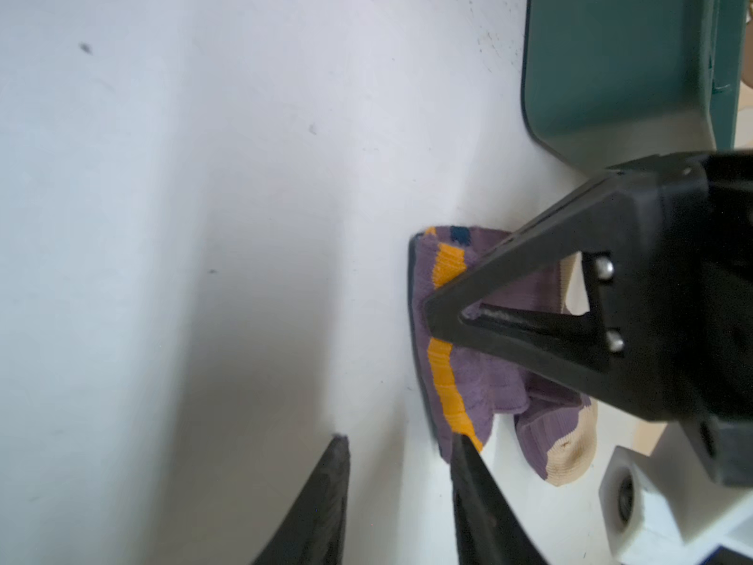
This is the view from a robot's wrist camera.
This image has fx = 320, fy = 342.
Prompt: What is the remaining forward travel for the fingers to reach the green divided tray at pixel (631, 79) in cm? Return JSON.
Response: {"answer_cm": 11.0}

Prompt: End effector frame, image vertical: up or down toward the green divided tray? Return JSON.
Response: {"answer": "up"}

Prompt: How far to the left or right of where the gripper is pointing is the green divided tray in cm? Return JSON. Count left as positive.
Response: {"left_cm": -11.2}

